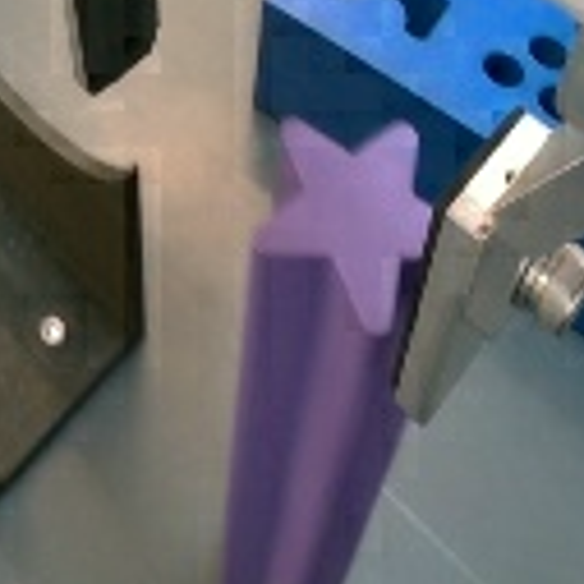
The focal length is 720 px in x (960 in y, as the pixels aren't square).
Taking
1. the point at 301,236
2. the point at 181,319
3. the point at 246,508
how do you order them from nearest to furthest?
the point at 301,236 < the point at 246,508 < the point at 181,319

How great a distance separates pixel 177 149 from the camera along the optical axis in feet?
1.162

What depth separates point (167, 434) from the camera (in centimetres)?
28.1

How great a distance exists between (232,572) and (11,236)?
15.6 cm

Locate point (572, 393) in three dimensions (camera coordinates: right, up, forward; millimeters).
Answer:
(119, -33, 316)

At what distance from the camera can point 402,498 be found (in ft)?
0.924

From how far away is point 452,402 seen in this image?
1.004ft

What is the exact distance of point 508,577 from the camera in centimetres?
27.2

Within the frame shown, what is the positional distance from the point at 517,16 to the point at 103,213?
0.211 m

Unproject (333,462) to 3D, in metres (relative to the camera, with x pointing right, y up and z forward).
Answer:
(0.010, -0.031, 0.175)

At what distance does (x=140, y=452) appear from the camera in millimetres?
275

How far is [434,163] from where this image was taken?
1.085ft

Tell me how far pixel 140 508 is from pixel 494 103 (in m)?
0.196

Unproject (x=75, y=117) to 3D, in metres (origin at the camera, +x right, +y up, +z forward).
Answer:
(-0.109, 0.066, 0.357)

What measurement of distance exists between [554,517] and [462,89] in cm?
13.9

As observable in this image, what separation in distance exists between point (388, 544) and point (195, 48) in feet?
0.746

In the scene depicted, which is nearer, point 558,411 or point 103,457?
point 103,457

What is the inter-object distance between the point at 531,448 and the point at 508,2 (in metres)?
0.161

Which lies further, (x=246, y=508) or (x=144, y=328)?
(x=144, y=328)

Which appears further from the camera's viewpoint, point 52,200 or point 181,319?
point 181,319

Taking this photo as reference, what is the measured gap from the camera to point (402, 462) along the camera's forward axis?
11.40 inches

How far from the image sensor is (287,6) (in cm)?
33.6

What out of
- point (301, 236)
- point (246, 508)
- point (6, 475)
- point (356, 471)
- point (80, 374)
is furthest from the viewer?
point (80, 374)
